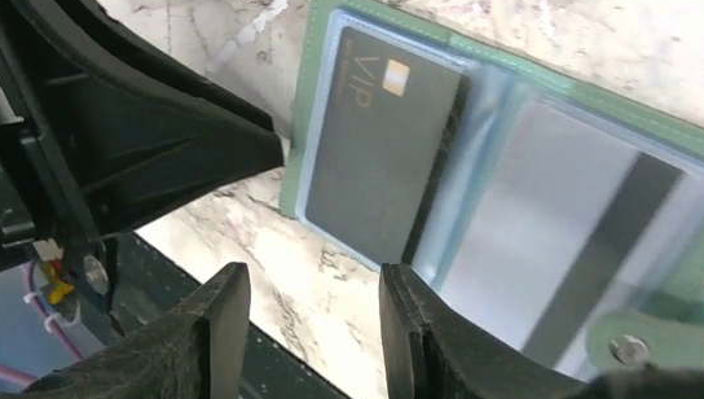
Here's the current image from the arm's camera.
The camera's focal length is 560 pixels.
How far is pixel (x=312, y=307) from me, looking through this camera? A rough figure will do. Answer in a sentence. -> Along the camera's viewing axis, pixel (x=312, y=307) is 28 centimetres out.
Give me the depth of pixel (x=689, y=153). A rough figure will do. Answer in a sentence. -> The camera's distance to pixel (x=689, y=153) comes out to 16 centimetres.
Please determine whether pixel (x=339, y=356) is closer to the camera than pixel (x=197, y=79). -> No
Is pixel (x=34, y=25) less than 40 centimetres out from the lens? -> Yes
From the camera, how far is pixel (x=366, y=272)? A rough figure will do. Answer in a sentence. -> The camera's distance to pixel (x=366, y=272) comes out to 25 centimetres.
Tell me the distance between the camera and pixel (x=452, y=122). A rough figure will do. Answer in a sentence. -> In camera coordinates, pixel (x=452, y=122) has a depth of 19 centimetres.
